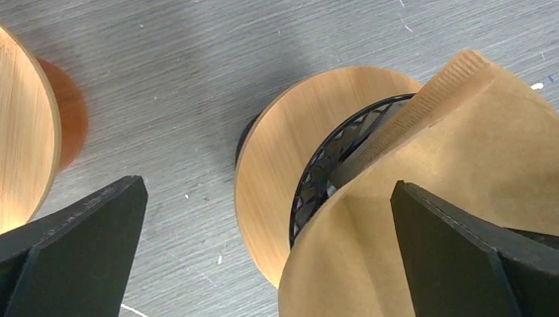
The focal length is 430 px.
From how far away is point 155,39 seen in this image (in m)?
0.309

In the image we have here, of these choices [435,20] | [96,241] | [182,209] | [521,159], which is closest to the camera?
[96,241]

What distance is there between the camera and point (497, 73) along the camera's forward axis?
0.425ft

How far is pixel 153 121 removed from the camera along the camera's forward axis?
31.7 cm

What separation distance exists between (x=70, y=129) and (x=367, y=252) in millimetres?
236

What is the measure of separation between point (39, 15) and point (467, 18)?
1.107 feet

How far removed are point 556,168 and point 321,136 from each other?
0.093m

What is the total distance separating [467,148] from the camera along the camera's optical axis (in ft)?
0.473

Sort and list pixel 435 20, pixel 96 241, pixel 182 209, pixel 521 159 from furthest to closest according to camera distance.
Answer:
pixel 435 20 > pixel 182 209 > pixel 521 159 > pixel 96 241

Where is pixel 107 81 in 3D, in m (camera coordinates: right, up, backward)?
(-0.125, 0.056, -0.306)

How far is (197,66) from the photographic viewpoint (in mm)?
319

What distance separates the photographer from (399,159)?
14.9cm

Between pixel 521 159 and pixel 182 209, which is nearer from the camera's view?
pixel 521 159

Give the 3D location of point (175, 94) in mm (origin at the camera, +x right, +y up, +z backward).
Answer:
(-78, 48, -318)

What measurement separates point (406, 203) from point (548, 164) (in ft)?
0.164

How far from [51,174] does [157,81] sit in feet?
0.487

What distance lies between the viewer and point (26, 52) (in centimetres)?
17.0

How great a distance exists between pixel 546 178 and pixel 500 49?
0.901 ft

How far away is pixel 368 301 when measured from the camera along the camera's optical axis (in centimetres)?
15.9

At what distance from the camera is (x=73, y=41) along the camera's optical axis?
0.297 m

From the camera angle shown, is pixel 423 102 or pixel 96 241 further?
pixel 423 102

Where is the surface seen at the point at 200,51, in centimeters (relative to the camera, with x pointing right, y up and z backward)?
(-5.9, 8.1, -31.8)

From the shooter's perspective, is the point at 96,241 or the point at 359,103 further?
the point at 359,103
